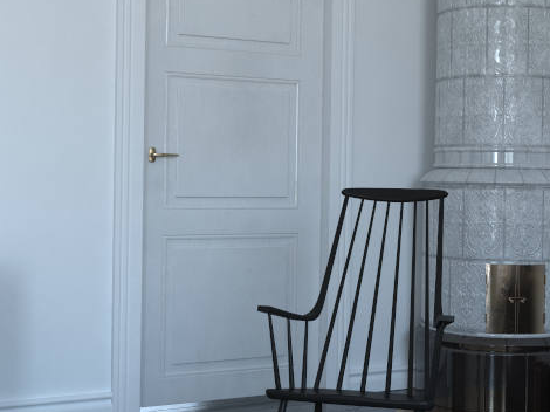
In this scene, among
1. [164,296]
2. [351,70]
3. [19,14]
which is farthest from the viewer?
[351,70]

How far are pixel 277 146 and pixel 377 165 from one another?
1.73 ft

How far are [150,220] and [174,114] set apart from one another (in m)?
0.48

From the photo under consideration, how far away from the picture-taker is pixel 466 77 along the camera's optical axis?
183 inches

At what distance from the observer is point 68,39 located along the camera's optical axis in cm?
426

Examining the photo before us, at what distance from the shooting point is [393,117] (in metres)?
5.02

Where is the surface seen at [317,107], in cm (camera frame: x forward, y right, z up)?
(488, 20, 47)

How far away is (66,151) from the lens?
14.0 feet

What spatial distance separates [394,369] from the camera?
5.04m

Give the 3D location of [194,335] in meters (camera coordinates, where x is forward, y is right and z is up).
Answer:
(4.63, -0.36, -0.58)

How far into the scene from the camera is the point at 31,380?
167 inches

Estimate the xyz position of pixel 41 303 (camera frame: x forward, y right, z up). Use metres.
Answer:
(4.25, -0.95, -0.40)

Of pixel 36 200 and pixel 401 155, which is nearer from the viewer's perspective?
pixel 36 200

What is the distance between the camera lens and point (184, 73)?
4.56 meters

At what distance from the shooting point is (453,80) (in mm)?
4718

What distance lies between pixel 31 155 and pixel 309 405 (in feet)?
5.50

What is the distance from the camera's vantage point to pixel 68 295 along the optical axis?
4.30 m

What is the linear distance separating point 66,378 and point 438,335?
1.80m

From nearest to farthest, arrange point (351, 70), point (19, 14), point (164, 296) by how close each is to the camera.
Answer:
1. point (19, 14)
2. point (164, 296)
3. point (351, 70)

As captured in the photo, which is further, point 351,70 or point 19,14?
point 351,70

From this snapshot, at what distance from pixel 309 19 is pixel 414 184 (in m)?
0.97

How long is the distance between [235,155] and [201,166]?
6.9 inches
